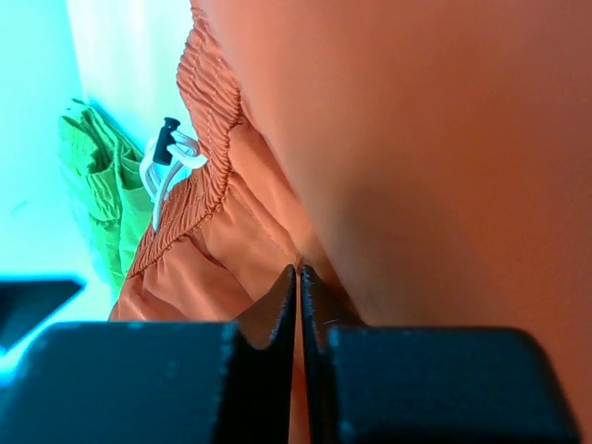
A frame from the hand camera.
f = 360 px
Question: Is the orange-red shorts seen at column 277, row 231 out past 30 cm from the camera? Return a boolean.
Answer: False

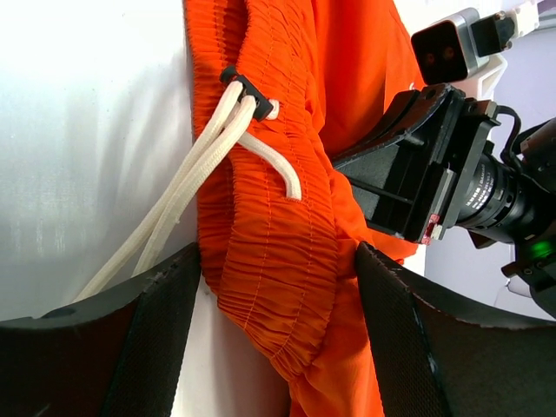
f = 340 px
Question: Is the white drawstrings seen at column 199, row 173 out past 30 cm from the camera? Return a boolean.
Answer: False

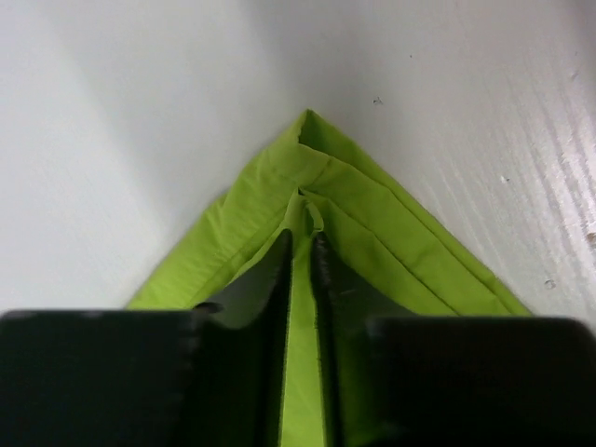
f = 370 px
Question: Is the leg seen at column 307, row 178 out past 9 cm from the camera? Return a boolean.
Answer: True

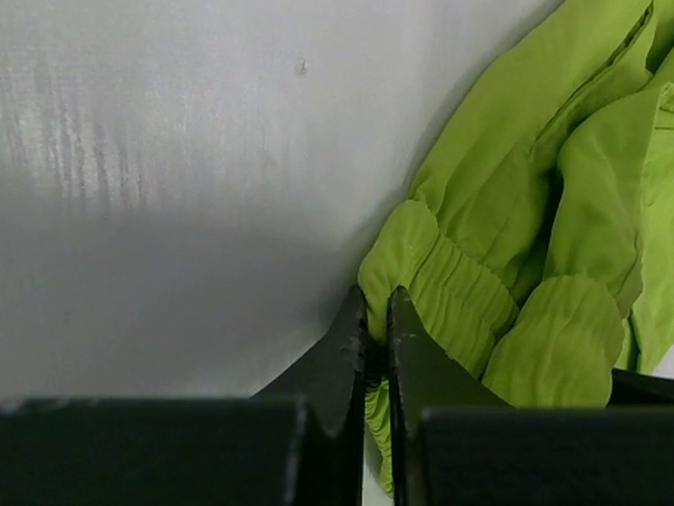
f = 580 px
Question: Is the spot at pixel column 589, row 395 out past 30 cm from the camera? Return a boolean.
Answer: False

